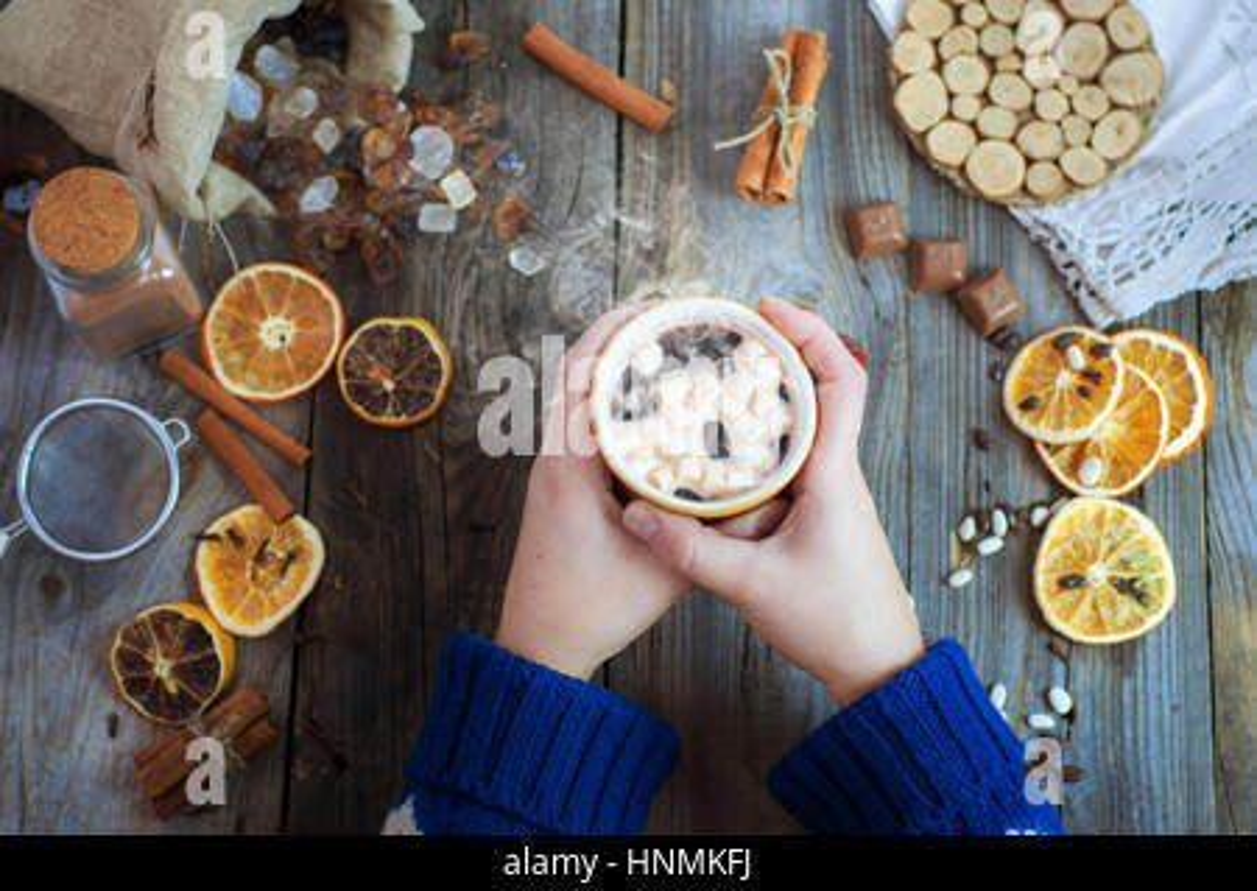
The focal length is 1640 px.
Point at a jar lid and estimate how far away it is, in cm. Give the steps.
Location: (85, 219)
Endpoints: (32, 227), (138, 213)
Apparent span = sqrt((138 - 32)^2 + (227 - 213)^2) = 107 px
Real span ≈ 4.5 cm
Depth = focal length * real span / apparent span = 1640 * 4.5 / 107 = 69.0 cm
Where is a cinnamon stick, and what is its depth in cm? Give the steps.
Location: (805, 99)
Endpoints: (777, 202), (817, 32)
Apparent span = sqrt((817 - 777)^2 + (202 - 32)^2) = 175 px
Real span ≈ 8.2 cm
Depth = focal length * real span / apparent span = 1640 * 8.2 / 175 = 76.8 cm
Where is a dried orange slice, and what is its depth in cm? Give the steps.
Location: (1101, 571)
Endpoints: (1071, 501), (1132, 638)
Apparent span = sqrt((1132 - 1071)^2 + (638 - 501)^2) = 150 px
Real span ≈ 6.9 cm
Depth = focal length * real span / apparent span = 1640 * 6.9 / 150 = 75.4 cm
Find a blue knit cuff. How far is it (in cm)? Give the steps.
Location: (914, 761)
Endpoints: (769, 775), (1023, 755)
Apparent span = sqrt((1023 - 769)^2 + (775 - 755)^2) = 255 px
Real span ≈ 10.2 cm
Depth = focal length * real span / apparent span = 1640 * 10.2 / 255 = 65.6 cm
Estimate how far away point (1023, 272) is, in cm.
78.8
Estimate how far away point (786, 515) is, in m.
0.64
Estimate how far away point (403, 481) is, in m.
0.77
